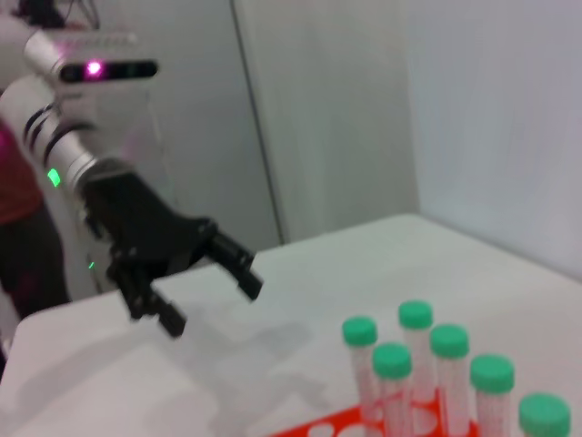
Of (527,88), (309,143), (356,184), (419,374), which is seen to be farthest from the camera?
(309,143)

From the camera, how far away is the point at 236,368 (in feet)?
1.75

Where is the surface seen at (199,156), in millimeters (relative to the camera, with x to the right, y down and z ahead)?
(-372, -245, 2101)

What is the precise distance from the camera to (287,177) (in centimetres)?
199.5

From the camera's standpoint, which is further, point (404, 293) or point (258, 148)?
point (258, 148)

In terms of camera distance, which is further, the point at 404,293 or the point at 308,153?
the point at 308,153

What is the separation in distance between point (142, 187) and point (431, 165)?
1.639 ft

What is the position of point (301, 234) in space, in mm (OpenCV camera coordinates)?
(16, 53, 2040)

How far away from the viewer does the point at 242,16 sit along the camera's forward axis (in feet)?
6.35

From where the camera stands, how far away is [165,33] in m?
1.94

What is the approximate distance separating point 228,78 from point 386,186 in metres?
0.93

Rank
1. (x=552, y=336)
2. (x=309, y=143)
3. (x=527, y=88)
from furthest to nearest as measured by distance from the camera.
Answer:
(x=309, y=143), (x=527, y=88), (x=552, y=336)

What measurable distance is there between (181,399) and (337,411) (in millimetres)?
144

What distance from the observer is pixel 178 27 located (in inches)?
76.59

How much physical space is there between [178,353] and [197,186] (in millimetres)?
1609

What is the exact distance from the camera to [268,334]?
1.925ft

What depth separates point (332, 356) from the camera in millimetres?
530

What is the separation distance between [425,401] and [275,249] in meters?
0.48

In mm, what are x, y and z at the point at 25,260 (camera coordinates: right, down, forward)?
(-664, 99, 1356)

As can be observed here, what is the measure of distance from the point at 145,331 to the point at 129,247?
260 mm

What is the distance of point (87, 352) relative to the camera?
0.60m

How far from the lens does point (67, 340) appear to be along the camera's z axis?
638 mm

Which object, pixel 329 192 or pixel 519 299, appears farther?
pixel 329 192
